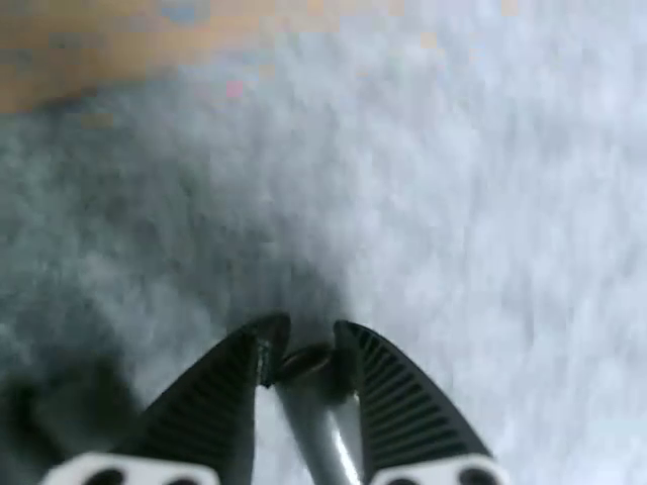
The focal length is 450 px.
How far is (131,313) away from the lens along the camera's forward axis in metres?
0.112

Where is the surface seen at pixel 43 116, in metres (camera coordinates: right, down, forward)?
(-0.068, -0.029, 0.106)

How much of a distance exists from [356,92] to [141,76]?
5.2 cm

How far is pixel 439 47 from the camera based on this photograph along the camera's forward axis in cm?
12.1

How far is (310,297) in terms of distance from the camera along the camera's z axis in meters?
0.118

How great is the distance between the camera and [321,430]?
107 mm

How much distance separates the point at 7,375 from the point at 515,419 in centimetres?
13.1

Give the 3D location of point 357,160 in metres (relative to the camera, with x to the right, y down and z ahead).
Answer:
(0.006, -0.022, 0.118)

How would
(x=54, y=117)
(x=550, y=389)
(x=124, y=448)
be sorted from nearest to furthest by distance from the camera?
(x=124, y=448), (x=54, y=117), (x=550, y=389)

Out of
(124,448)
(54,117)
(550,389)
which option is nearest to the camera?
(124,448)

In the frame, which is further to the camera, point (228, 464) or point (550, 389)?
point (550, 389)

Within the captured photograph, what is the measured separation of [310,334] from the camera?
119 millimetres

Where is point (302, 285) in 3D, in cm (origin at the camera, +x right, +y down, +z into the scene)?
(-0.9, 1.1, 11.8)

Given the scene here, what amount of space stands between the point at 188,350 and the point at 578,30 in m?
0.136

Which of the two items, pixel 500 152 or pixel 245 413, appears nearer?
pixel 245 413

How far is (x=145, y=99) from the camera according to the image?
109 millimetres

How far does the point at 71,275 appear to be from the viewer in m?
0.109

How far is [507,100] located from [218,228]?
0.084 m

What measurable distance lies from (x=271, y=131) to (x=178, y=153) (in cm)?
2.3

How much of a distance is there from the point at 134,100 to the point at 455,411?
0.099 metres

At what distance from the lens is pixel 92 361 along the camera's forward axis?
111 millimetres

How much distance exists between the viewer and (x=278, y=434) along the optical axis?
0.119 metres

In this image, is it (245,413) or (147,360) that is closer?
(245,413)
